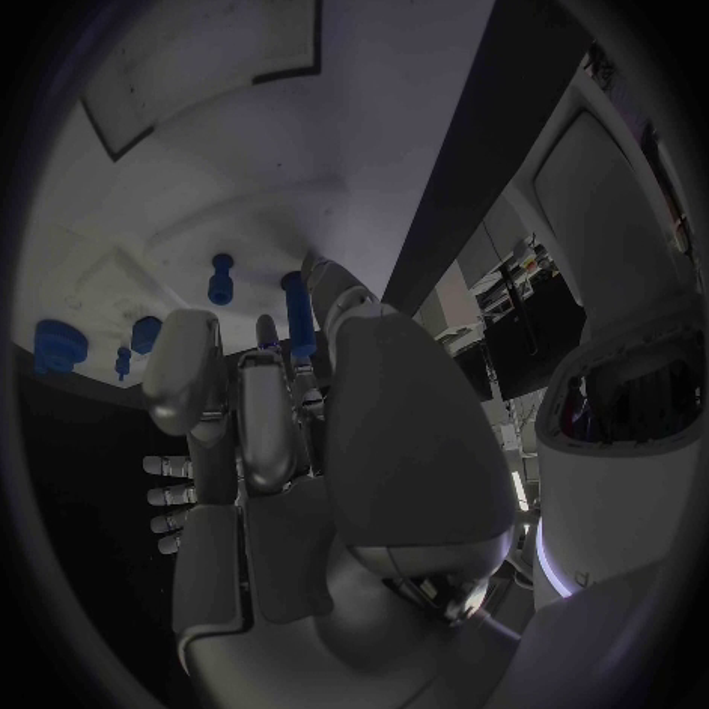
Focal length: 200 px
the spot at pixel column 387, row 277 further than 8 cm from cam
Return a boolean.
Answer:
True
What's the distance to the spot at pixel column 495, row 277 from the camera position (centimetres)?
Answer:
Estimated at 84.1 cm.
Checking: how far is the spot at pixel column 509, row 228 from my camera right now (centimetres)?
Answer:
It's 64.0 cm away.
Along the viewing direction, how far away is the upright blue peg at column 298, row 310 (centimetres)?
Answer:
Somewhere near 11.8 cm.
